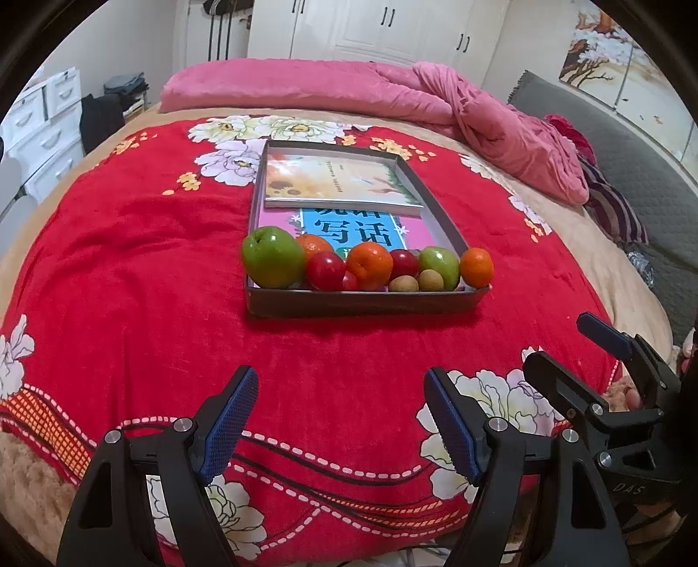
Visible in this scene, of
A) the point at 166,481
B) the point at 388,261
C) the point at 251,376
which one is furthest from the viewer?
the point at 388,261

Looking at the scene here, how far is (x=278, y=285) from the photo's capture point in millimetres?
183

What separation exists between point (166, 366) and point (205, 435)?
126 millimetres

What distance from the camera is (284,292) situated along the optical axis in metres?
0.186

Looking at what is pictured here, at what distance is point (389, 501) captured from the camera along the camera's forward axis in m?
0.147

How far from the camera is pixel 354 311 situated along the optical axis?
218 mm

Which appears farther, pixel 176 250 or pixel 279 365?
pixel 176 250

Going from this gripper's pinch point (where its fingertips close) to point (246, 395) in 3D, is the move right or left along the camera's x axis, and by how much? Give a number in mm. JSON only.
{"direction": "left", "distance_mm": 40}

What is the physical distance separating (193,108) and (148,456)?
83.5 cm

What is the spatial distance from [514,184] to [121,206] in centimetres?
83.6

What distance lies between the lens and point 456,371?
212 millimetres

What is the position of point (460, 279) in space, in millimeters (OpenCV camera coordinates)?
(111, -18, 239)

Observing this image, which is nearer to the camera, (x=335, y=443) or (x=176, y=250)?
(x=335, y=443)

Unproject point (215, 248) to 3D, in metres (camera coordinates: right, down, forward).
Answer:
(-0.126, -0.049, 0.240)

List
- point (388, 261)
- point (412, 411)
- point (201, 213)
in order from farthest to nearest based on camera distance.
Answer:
point (201, 213), point (388, 261), point (412, 411)

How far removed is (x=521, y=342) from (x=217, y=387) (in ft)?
0.933

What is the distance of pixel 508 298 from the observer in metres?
0.274

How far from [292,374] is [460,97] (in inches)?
36.49

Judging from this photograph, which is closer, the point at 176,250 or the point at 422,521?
the point at 422,521

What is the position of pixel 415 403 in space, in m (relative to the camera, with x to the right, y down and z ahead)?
(0.054, 0.079, 0.189)

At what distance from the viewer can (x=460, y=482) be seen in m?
0.160

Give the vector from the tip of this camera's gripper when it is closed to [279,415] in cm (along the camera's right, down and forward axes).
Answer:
(-4.2, 4.3, 3.4)

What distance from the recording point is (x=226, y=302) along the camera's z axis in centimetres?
20.4

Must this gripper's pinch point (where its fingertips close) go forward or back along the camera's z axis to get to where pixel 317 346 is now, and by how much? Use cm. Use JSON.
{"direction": "forward", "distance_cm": 7.1}

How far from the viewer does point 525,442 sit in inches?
2.38

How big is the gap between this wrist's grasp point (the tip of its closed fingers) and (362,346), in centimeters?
8.1

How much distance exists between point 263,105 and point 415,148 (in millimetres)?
429
